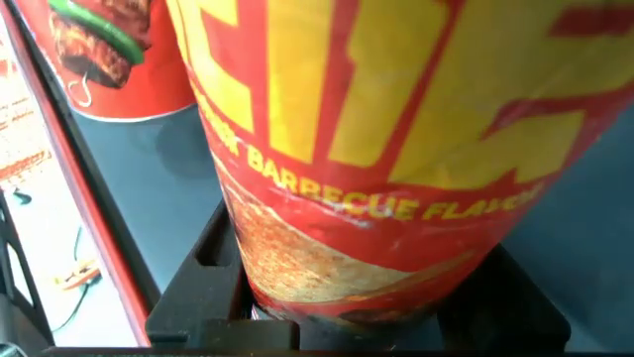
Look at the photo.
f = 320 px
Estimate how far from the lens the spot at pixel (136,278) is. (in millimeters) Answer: 167 mm.
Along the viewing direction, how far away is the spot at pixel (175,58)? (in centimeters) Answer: 12.3 cm.
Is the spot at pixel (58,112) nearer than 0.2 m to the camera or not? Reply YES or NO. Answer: NO.
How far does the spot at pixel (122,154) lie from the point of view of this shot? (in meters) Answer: 0.217 m.
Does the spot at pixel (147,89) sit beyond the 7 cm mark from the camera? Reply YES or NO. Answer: YES.
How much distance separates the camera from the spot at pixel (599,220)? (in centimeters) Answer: 19.2 cm.
